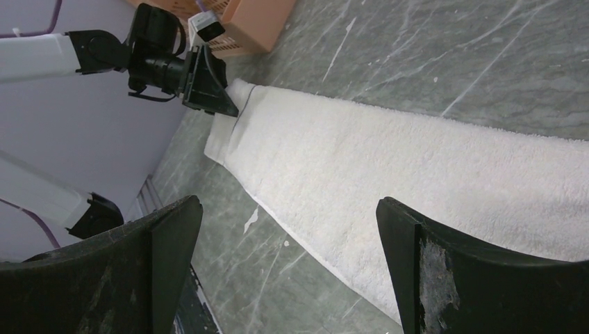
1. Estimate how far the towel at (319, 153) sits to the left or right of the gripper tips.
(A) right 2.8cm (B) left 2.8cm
(A) right 2.8cm
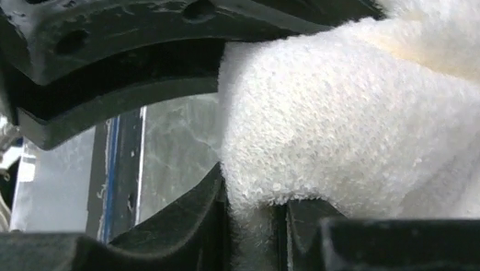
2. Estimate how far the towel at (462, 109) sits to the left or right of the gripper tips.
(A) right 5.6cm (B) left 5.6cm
(A) right 5.6cm
